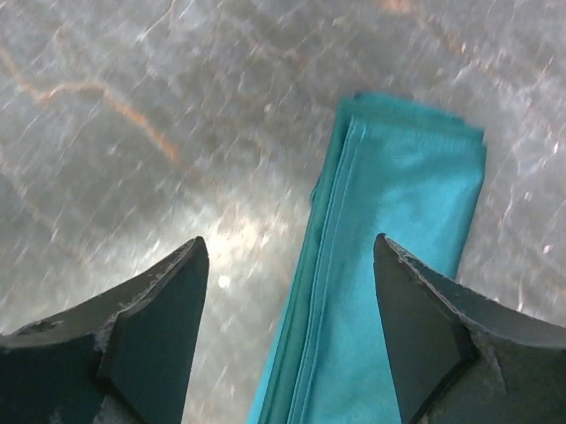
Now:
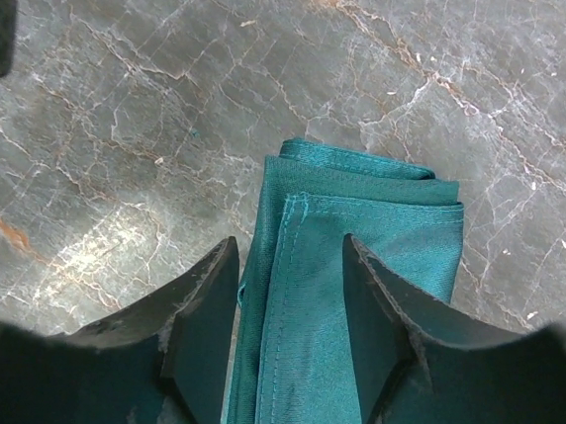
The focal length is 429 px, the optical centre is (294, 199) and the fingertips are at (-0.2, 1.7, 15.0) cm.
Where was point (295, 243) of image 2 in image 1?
[355, 155]
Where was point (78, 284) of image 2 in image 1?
[204, 182]
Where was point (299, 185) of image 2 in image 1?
[361, 115]
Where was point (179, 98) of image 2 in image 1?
[285, 68]
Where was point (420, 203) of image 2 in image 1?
[450, 135]
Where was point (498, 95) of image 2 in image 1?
[528, 77]
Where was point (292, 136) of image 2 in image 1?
[361, 90]
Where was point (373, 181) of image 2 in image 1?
[415, 118]
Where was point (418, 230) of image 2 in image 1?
[447, 155]
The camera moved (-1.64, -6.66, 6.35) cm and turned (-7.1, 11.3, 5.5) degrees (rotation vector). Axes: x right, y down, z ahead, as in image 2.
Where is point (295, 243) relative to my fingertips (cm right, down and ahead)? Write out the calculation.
Match in image 1: (355, 155)
Lens distortion: small
With the camera's turn undone = (355, 155) rotated by (7.1, -11.3, -5.5) degrees = (263, 99)
Parallax in y = 99 - 243 = -144 px
Pixels from centre = 99 - 199 = -100 px
Depth = (focal length × move down - pixels from centre × move ahead) / parallax = (429 × (-6.66) - (-100) × 6.35) / (-144) = (-2857.14 - (-635)) / (-144) = -2222.14 / (-144) = 15.4 cm
Right of the camera = (x - centre x) × depth / focal length = (295 - 294) × 15.4 / 429 = 0.0 cm
Down from the camera = (y - centre y) × depth / focal length = (243 - 199) × 15.4 / 429 = 1.6 cm
From the fingertips = (right, down, depth) - fingertips = (0.0, 1.6, 15.4) - (-0.2, 1.7, 15.0) = (0.2, -0.1, 0.4) cm
Is that point where the fingertips would close? yes
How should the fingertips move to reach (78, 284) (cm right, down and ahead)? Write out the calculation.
Match in image 1: (204, 182)
Lens distortion: small
With the camera's turn undone = (204, 182) rotated by (7.1, -11.3, -5.5) degrees = (105, 139)
Parallax in y = 139 - 284 = -145 px
Pixels from centre = 139 - 199 = -60 px
Depth = (focal length × move down - pixels from centre × move ahead) / parallax = (429 × (-6.66) - (-60) × 6.35) / (-145) = (-2857.14 - (-381)) / (-145) = -2476.14 / (-145) = 17.1 cm
Right of the camera = (x - centre x) × depth / focal length = (78 - 294) × 17.1 / 429 = -8.6 cm
Down from the camera = (y - centre y) × depth / focal length = (284 - 199) × 17.1 / 429 = 3.4 cm
From the fingertips = (right, down, depth) - fingertips = (-8.6, 3.4, 17.1) - (-0.2, 1.7, 15.0) = (-8.4, 1.7, 2.1) cm
Is that point where the fingertips would close? no
